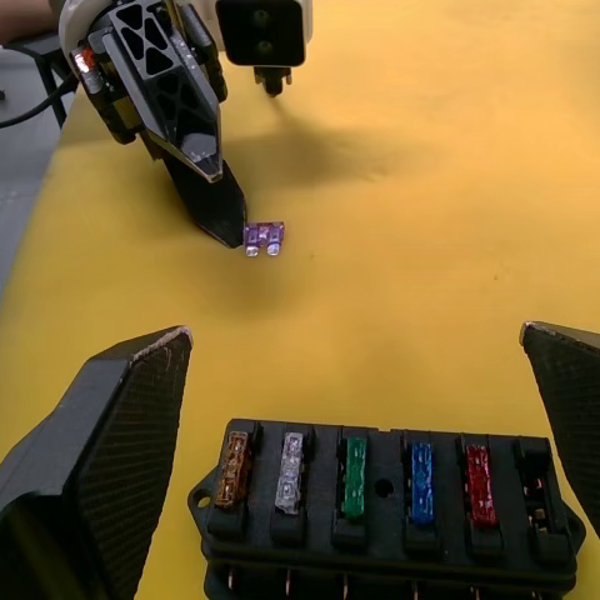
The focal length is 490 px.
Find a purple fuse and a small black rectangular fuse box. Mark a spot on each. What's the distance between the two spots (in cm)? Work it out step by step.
Purple fuse: pixel (259, 234), depth ≈ 23.9 cm
Small black rectangular fuse box: pixel (356, 513), depth ≈ 11.5 cm
Gap across the image ≈ 8.8 cm
Depth gap = 23.9 − 11.5 = 12.4 cm
Total distance = √(gap across the image² + depth gap²) = √(8.8² + 12.4²) = 15.2 cm
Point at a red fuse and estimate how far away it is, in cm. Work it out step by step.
Pixel: (479, 478)
Edges: (474, 446), (485, 526)
Apparent size = √((485 − 474)² + (526 − 446)²) = 81 px
True size ≈ 2.0 cm
Distance = focal length × true size ÷ apparent size = 490 × 2.0 ÷ 81 = 12.1 cm
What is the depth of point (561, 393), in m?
0.091
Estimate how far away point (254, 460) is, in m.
0.130
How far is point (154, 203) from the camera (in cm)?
26.1
